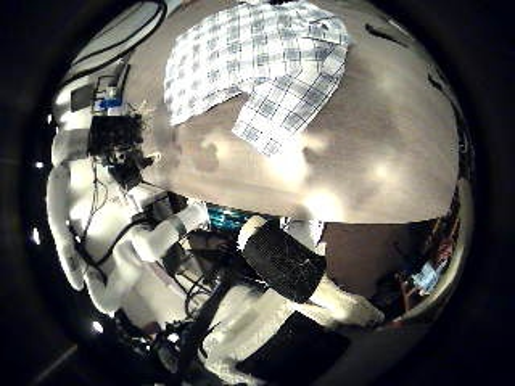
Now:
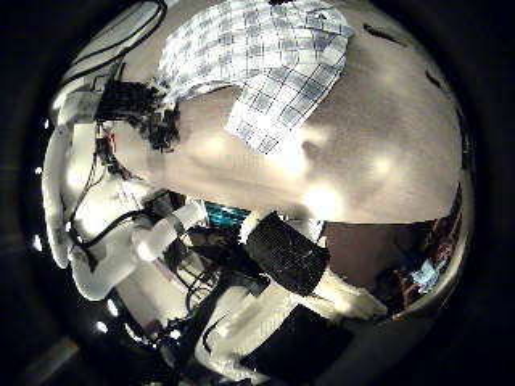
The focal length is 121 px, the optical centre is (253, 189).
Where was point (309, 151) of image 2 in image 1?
[310, 156]
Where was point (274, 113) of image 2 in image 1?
[278, 118]
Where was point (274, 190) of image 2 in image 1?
[277, 192]
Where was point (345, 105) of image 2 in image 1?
[344, 110]
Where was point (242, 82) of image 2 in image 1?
[249, 89]
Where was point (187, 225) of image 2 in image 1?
[188, 228]
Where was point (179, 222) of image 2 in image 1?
[180, 224]
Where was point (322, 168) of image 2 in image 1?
[322, 170]
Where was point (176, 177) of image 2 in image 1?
[180, 180]
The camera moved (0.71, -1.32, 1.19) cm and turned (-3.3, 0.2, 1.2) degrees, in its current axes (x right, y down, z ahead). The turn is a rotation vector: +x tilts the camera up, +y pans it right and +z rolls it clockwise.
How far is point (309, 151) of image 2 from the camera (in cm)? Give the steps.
Match in image 1: (310, 156)
Lens distortion: small
Without the rotation = (310, 156) rotated by (3.3, -0.2, -1.2) degrees = (310, 147)
Disparity in y = 147 - 151 = -4 px, too small to triangulate
Estimated depth ≈ 20.6 cm
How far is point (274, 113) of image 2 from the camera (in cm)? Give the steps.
Match in image 1: (278, 118)
Lens distortion: too large to triangulate
Estimated depth ≈ 20.0 cm
